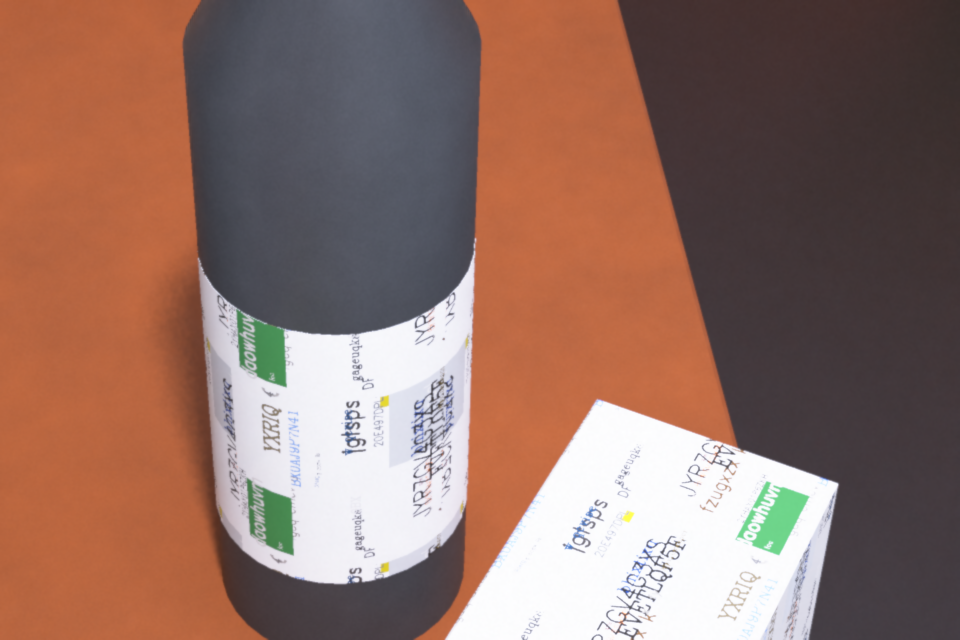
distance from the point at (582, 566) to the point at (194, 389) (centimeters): 38.2
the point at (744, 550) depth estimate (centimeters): 55.6
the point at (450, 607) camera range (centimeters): 83.0
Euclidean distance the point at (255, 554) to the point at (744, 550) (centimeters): 27.3
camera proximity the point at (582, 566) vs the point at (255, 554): point at (582, 566)
